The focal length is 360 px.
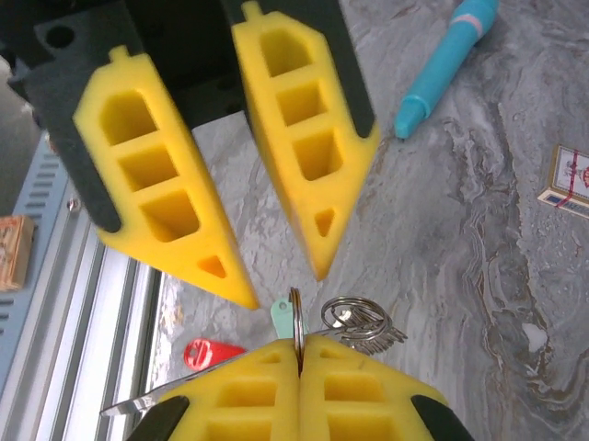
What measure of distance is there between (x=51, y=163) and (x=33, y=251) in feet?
0.297

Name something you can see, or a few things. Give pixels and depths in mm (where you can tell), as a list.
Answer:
- keyring (296, 321)
- red tag (210, 353): 261 mm

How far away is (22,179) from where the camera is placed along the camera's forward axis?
33.0 centimetres

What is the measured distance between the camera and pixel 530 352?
0.889ft

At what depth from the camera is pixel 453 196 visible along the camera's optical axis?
0.334 meters

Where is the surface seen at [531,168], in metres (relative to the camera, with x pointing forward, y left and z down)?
(0.351, -0.232, -0.052)

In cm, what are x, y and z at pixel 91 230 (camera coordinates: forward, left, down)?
(30.9, 17.7, 0.8)

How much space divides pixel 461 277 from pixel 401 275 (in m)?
0.050

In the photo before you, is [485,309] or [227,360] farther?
[485,309]

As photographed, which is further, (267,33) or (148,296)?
(148,296)

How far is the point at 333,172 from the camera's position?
3.73 inches

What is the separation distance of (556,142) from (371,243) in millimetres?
235

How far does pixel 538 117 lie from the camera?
38.3 centimetres

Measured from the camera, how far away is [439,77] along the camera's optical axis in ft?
1.202

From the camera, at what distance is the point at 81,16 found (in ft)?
0.262

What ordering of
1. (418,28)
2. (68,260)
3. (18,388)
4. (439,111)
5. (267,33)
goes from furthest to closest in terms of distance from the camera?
(418,28), (439,111), (68,260), (18,388), (267,33)

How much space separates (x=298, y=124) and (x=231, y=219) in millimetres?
241

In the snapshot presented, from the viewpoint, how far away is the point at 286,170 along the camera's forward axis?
83mm
